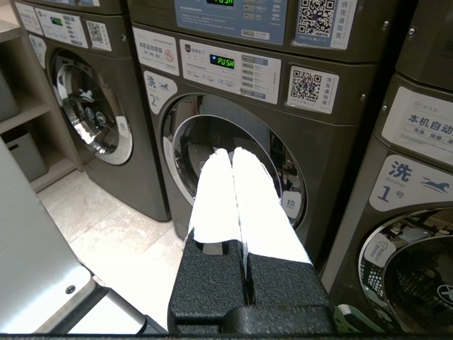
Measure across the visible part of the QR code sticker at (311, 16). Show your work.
True size: about 5.9 cm
Opposite edges: (299, 15), (332, 19)
Size in pixels = sqrt((332 - 299)^2 + (19 - 15)^2) = 33 px
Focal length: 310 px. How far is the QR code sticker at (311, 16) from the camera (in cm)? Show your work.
Depth = focal length * true size / size in pixels = 310 * 5.9 / 33 = 55.4 cm
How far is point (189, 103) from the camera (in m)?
0.897
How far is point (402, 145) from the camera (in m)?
0.564
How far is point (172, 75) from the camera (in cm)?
86.4
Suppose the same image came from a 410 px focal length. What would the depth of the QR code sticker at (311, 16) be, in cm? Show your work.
Depth = focal length * true size / size in pixels = 410 * 5.9 / 33 = 73.3 cm
